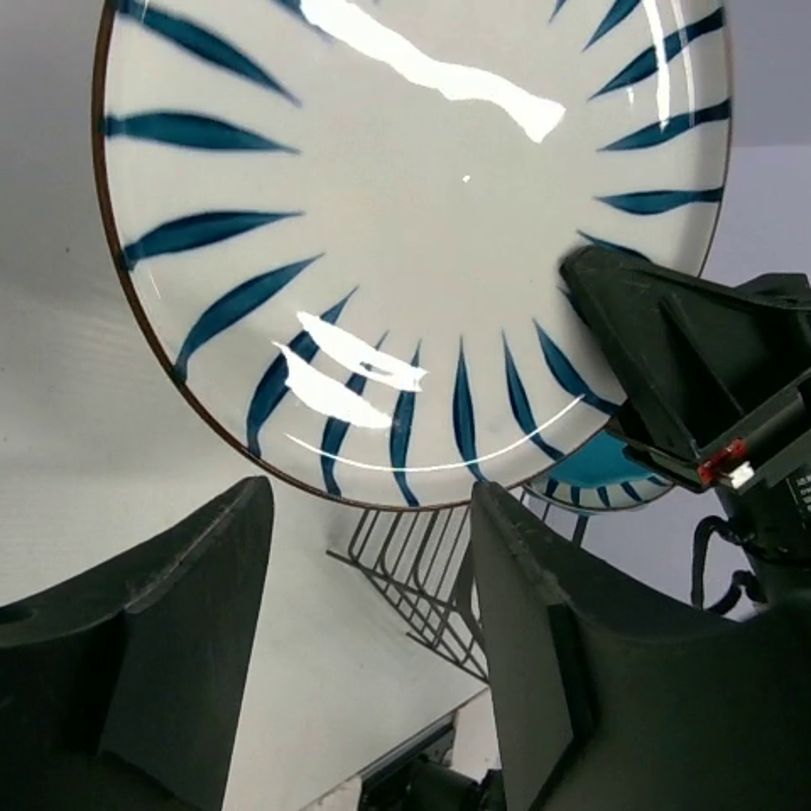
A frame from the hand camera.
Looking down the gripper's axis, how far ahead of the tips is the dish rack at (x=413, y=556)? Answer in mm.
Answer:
179
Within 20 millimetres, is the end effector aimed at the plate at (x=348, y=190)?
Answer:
No
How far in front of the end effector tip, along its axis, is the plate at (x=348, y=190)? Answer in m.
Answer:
0.071
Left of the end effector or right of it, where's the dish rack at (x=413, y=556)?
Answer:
right
